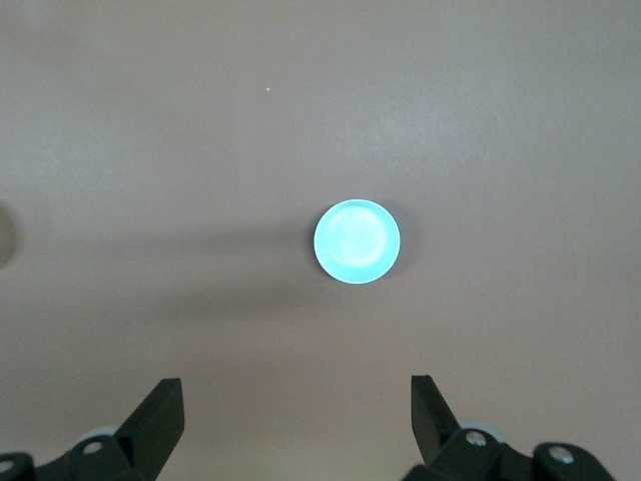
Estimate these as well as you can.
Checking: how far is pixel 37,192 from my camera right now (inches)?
23.4 in

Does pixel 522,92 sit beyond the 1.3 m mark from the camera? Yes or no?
no

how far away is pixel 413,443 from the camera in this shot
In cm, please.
64.1 cm

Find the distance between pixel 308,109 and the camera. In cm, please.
55.6 cm

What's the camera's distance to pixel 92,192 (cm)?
59.2 cm

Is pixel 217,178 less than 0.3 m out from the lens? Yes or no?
no

